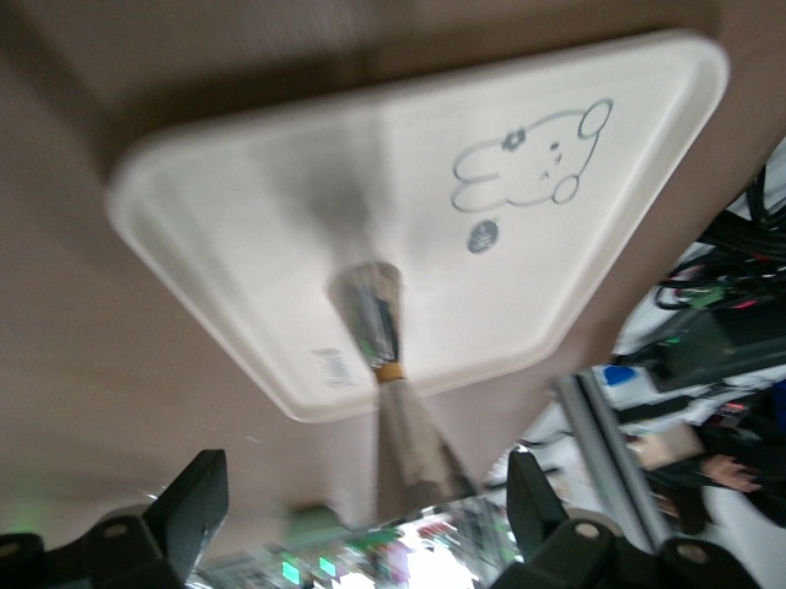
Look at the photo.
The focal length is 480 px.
Q: In the wrist cam view, is the spatula at (376, 324) up or down from where the gripper points, and by how much?
A. up 0.043 m
B. down 0.043 m
A: A. up 0.043 m
Q: In the wrist cam view, is the tray at (220, 233) up or down from where the gripper points, and by how much?
A. up 0.086 m
B. down 0.086 m
A: A. up 0.086 m
Q: left or right for the tray at (220, 233)
A. left
B. right
A: A. left
Q: 0.019 m forward along the gripper axis — would that still leave it short of the tray at (220, 233)?
A. Yes
B. No
A: A. Yes
